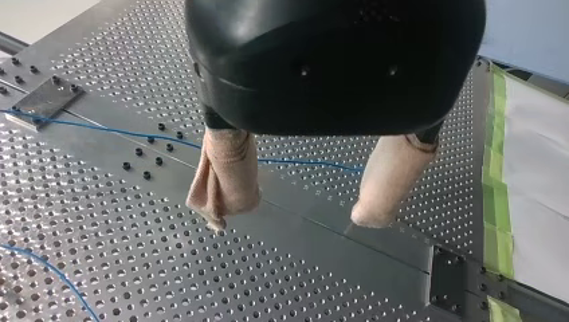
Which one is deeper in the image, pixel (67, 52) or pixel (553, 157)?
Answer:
pixel (553, 157)
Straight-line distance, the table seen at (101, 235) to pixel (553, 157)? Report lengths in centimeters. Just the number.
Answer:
88.1
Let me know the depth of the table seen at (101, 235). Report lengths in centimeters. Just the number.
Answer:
48.5
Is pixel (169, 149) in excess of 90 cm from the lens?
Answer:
No
